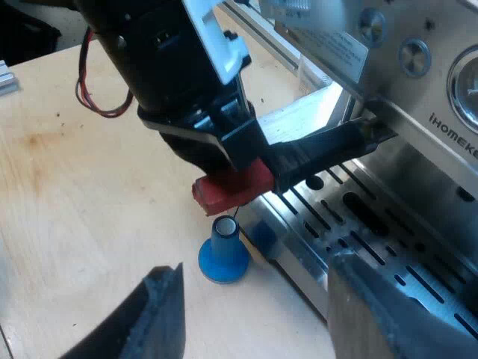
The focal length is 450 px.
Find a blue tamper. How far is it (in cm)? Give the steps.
Position in the image: (222, 257)
Edge pixels: (206, 241), (248, 261)
Apparent span = √((248 − 206)² + (261 − 241)²) = 47 px
Physical span ≈ 4.7 cm
Distance = focal length × physical span ÷ apparent span = 450 × 4.7 ÷ 47 = 45.0 cm
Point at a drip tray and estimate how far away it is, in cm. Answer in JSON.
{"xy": [336, 211], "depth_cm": 44.3}
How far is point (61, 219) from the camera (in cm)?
48.0
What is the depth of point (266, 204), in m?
0.442
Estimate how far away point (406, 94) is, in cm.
25.3
